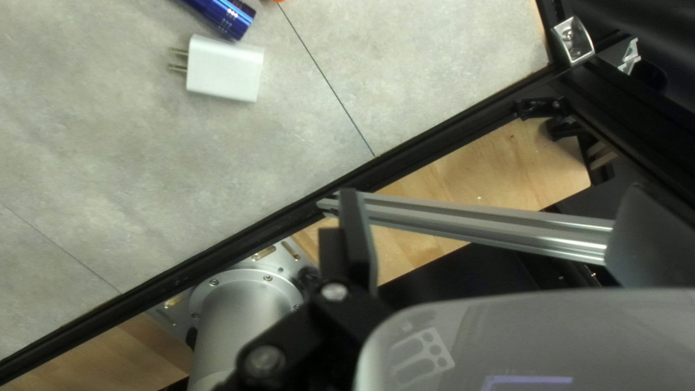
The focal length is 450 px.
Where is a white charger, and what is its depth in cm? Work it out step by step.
Pixel: (225, 69)
Edge pixels: (186, 62), (260, 76)
Span in the image = sqrt((260 - 186)**2 + (76 - 62)**2) = 75 px
Actual span ~ 5.3 cm
Distance from the camera = focal length * actual span / span in the image = 450 * 5.3 / 75 = 31.8 cm
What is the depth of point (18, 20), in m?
0.32
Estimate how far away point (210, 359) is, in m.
0.39
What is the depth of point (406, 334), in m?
0.08
